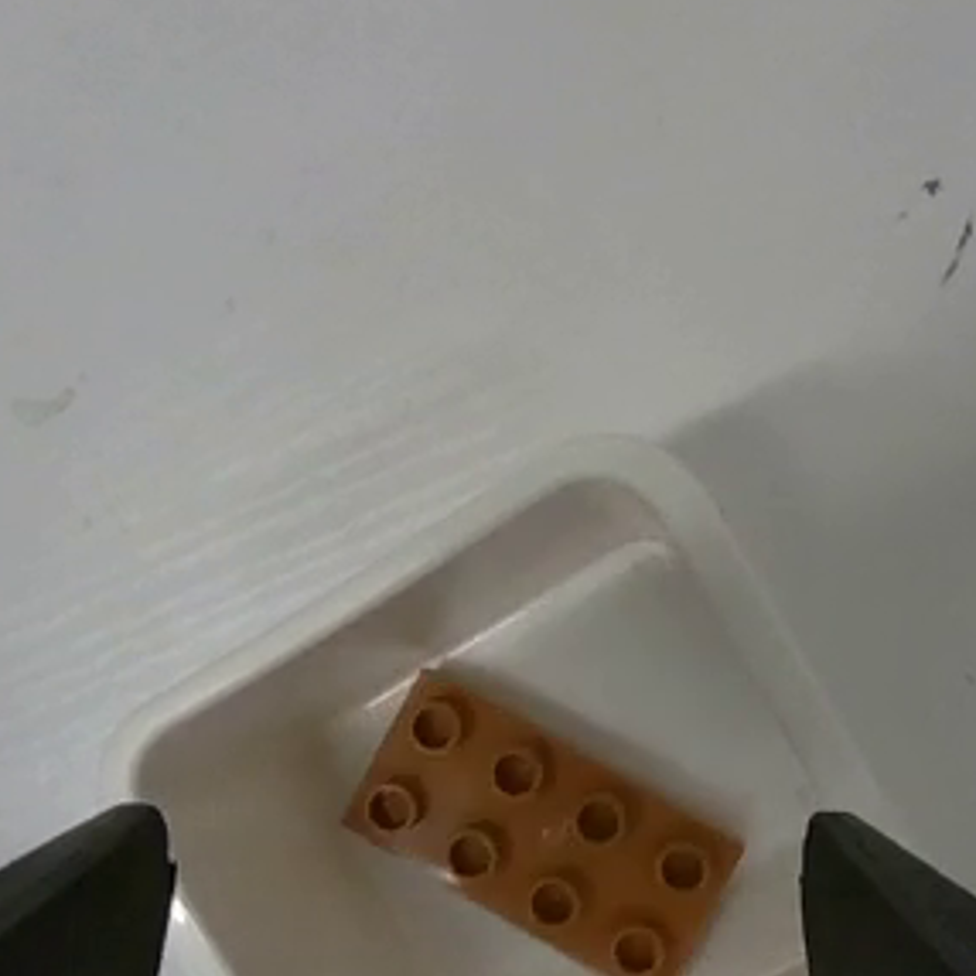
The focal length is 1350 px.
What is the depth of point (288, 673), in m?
0.206
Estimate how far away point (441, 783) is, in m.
0.236
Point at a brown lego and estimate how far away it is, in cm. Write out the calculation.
Position in the image: (476, 793)
Edge pixels: (384, 743), (704, 927)
Size in pixels = √((704 - 384)² + (927 - 743)²) = 369 px
True size ≈ 6.4 cm
Depth = focal length × true size / size in pixels = 1350 × 6.4 / 369 = 23.4 cm
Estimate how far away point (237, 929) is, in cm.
20.2
